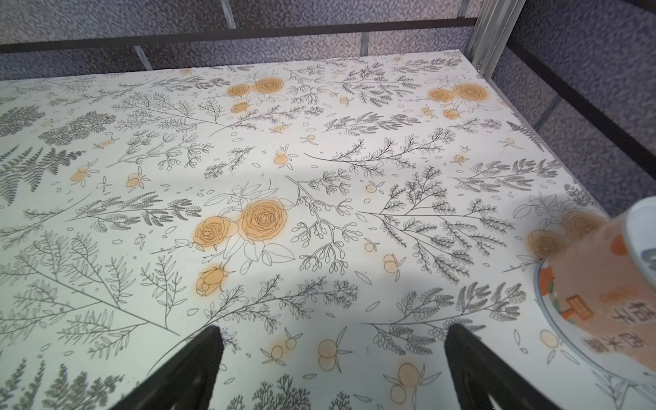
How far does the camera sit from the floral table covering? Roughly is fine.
The floral table covering sits about 193 millimeters away.
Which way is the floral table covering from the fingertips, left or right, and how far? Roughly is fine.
Maybe 14 millimeters to the left.
